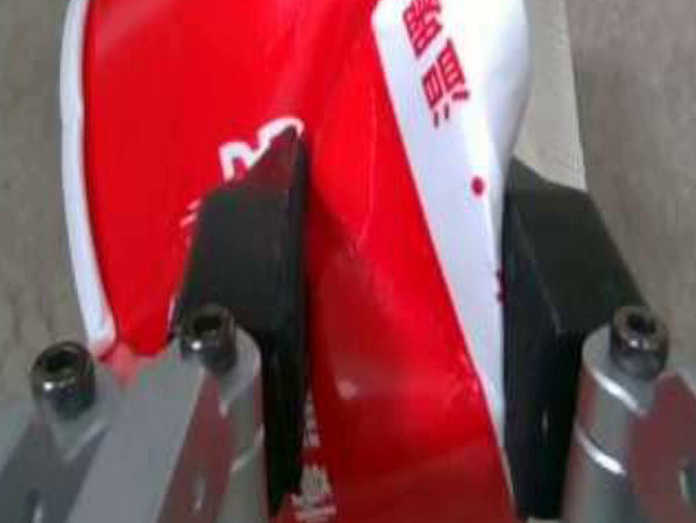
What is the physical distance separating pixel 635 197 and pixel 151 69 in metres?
0.125

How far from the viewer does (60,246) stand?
0.230 meters

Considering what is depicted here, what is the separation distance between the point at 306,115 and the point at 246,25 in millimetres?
22

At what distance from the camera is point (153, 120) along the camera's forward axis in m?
0.145

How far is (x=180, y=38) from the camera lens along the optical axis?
0.145m

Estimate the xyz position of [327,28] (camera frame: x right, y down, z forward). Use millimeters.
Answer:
(-4, -33, 131)

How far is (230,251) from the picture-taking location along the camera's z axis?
0.104m

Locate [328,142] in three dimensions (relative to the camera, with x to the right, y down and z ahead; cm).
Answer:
(-0.3, -1.6, 12.7)

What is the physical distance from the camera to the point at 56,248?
231 millimetres

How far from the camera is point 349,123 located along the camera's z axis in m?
0.126

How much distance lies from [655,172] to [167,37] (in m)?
0.128

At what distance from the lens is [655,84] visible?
195 millimetres

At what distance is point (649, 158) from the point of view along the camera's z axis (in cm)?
19.0

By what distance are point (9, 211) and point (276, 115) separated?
0.149m

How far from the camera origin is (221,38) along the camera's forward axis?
141 millimetres

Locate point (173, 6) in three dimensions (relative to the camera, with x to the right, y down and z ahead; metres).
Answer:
(-0.037, -0.041, 0.147)
